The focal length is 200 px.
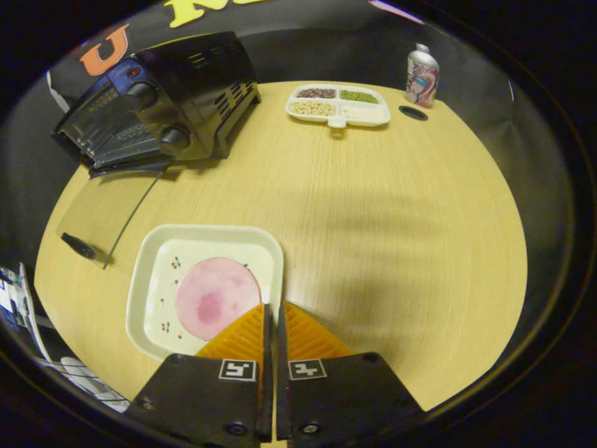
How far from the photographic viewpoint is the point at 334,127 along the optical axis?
0.781 feet

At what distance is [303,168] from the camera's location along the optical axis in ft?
0.671

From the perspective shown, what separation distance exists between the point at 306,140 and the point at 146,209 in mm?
230

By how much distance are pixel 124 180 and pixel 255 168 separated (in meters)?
0.266

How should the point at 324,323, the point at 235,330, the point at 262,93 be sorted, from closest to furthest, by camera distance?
1. the point at 235,330
2. the point at 324,323
3. the point at 262,93

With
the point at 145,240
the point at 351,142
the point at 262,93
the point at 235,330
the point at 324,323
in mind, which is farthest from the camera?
the point at 262,93

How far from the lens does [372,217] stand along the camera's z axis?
0.171m

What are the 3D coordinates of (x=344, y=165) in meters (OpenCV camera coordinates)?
(0.051, -0.071, 0.203)

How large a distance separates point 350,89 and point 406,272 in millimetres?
351

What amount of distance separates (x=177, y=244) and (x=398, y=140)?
30.4 cm

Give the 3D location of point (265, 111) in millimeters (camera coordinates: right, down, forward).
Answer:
(-47, -215, 278)

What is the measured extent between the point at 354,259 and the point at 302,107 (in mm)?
247

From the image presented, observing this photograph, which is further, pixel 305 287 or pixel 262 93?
pixel 262 93

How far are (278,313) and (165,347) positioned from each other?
0.121 meters

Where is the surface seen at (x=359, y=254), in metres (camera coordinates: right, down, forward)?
(0.050, 0.027, 0.156)

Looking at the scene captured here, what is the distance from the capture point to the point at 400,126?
0.239 meters

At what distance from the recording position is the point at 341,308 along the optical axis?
0.135 meters

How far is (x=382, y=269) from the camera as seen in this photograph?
0.485ft

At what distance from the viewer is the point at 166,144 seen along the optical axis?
0.151 meters

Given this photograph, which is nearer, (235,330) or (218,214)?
(235,330)

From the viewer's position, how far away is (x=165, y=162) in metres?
0.211

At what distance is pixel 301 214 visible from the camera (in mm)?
178

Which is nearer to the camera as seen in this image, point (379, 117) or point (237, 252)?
point (237, 252)
